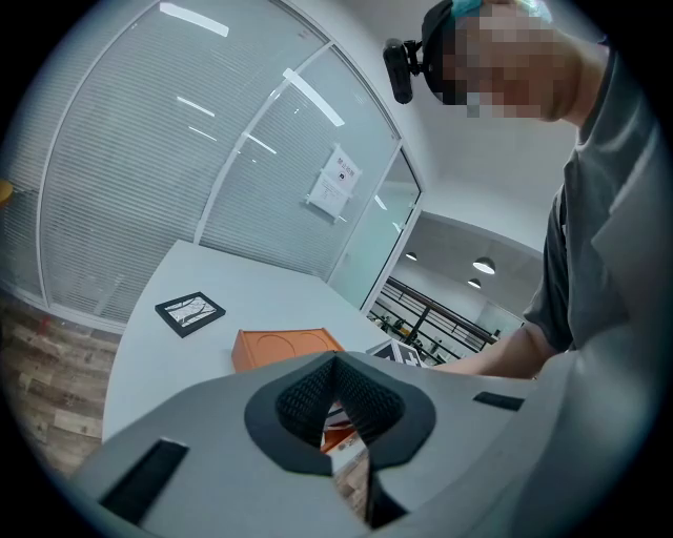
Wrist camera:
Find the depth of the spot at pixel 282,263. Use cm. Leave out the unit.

112.2

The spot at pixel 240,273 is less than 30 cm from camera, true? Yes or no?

no

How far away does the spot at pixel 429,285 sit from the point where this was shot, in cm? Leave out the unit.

560.1

